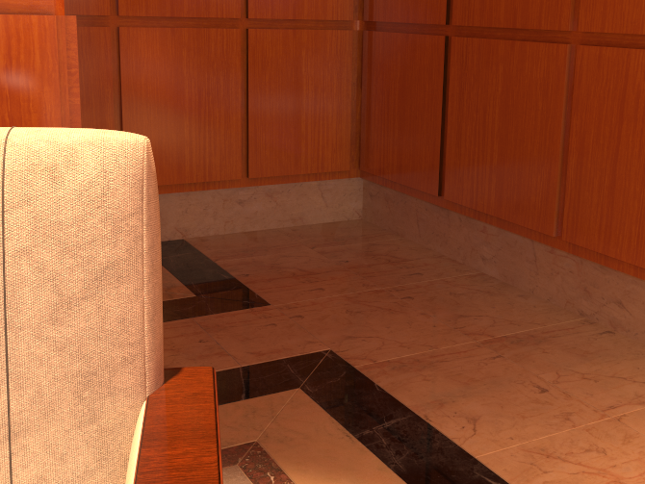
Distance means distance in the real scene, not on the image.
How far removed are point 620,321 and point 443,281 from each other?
832 millimetres

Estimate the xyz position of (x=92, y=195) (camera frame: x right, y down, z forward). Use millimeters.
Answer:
(-326, -66, 1233)

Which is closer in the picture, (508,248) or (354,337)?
(354,337)

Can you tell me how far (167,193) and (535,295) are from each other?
6.09 feet

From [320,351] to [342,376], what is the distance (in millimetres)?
216

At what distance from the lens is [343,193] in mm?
4710

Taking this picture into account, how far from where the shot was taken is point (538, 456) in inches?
89.6

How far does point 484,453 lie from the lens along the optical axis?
2290 millimetres

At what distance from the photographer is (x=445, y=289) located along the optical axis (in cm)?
362

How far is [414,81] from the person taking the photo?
408 cm

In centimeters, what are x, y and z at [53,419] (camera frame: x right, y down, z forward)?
(-38, 25, 126)

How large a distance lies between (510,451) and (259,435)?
0.68 metres

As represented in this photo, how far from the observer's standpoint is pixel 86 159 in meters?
1.24

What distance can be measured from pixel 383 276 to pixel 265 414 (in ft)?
4.54

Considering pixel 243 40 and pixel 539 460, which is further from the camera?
pixel 243 40

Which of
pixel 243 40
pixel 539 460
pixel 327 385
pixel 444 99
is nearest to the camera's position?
pixel 539 460

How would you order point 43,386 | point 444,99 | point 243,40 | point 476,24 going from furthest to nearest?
1. point 243,40
2. point 444,99
3. point 476,24
4. point 43,386

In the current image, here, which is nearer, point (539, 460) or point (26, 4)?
point (26, 4)

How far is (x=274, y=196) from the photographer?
452cm

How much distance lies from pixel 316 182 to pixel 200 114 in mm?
773

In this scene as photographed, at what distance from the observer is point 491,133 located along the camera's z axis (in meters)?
3.60

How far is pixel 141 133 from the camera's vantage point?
160 inches

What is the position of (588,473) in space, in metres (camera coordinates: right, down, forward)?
(0.68, 0.60, 2.19)
